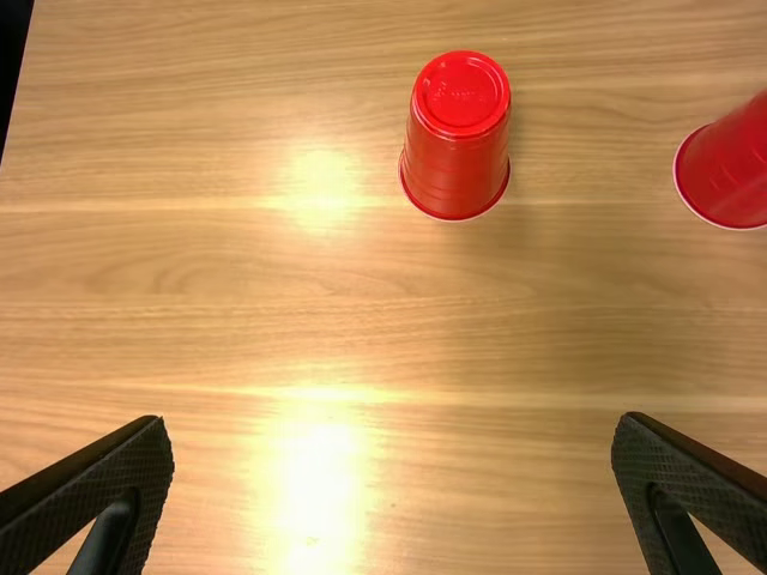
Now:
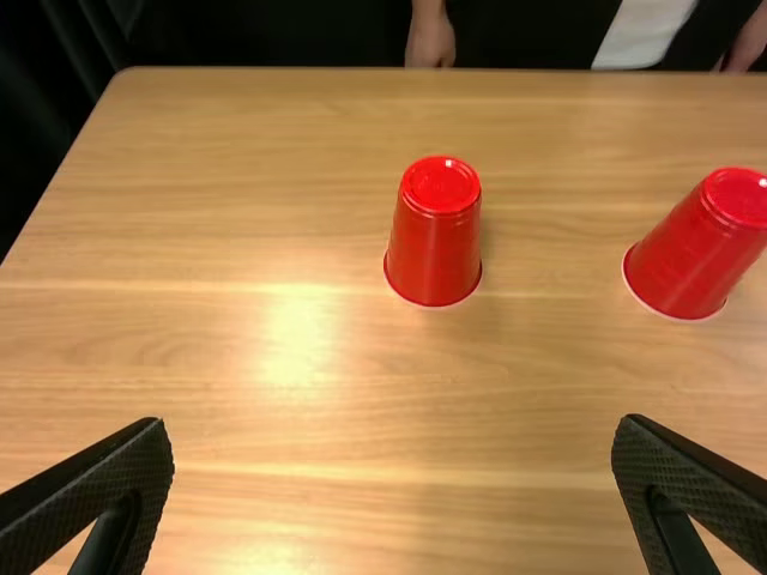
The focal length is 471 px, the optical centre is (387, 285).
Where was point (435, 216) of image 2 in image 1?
[453, 138]
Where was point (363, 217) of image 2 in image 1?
[374, 108]
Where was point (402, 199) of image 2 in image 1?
[414, 115]
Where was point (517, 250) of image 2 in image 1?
[551, 146]
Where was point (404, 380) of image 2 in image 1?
[423, 302]
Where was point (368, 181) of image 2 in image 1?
[378, 58]
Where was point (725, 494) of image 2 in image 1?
on the gripper
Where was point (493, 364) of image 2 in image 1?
[516, 283]
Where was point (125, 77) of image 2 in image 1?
out of view
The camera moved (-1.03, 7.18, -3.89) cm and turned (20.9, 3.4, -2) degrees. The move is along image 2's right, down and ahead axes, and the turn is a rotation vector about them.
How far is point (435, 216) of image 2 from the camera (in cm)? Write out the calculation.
Same point in image 1: (453, 138)
Lens distortion: small
With the camera's turn undone = (453, 138) rotated by (-20.9, -3.4, 2) degrees = (424, 317)
Parallax in y = 317 - 216 = 101 px
Pixels from centre = 317 - 285 = 32 px
Depth = (focal length × move down - pixels from centre × move ahead) / parallax = (471 × 7.18 - 32 × (-3.89)) / 101 = (3381.78 - (-124.48)) / 101 = 3506.26 / 101 = 34.7 cm
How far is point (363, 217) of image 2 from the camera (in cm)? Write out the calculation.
Same point in image 1: (374, 108)
Lens distortion: small
With the camera's turn undone = (374, 108) rotated by (-20.9, -3.4, 2) degrees = (350, 286)
Parallax in y = 286 - 217 = 69 px
Pixels from centre = 286 - 285 = 1 px
Depth = (focal length × move down - pixels from centre × move ahead) / parallax = (471 × 7.18 - 1 × (-3.89)) / 69 = (3381.78 - (-3.89)) / 69 = 3385.67 / 69 = 49.1 cm
